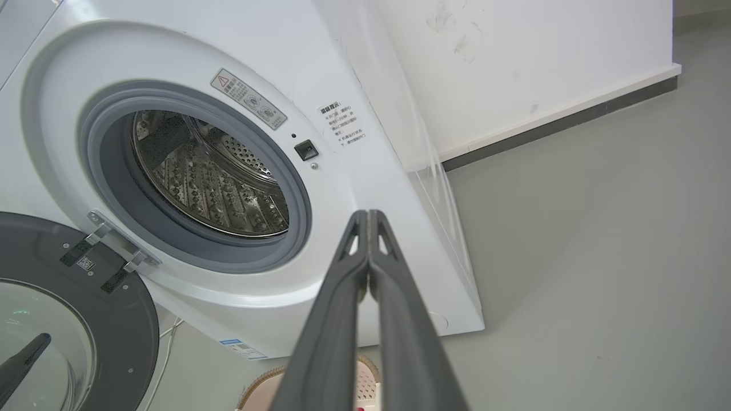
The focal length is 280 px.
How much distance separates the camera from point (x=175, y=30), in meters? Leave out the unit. 0.252
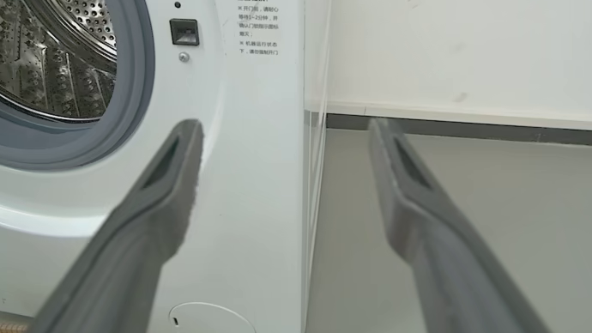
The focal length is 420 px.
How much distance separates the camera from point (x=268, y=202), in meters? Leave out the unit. 0.412
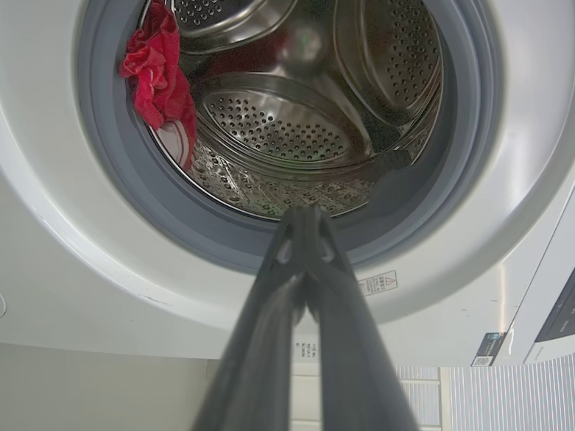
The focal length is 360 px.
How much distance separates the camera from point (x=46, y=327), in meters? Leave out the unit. 0.472
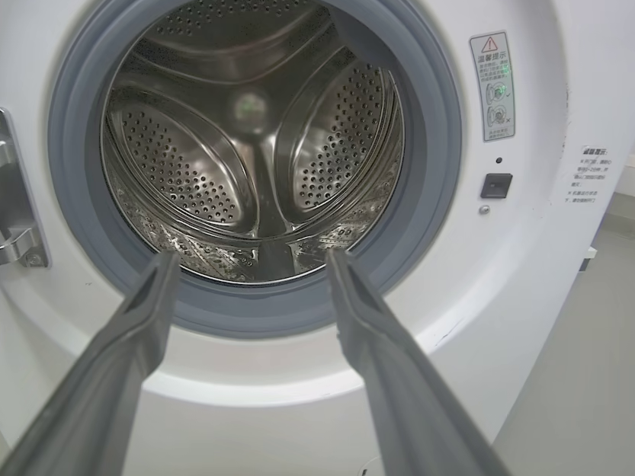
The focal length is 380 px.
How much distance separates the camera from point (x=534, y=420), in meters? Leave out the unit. 0.719
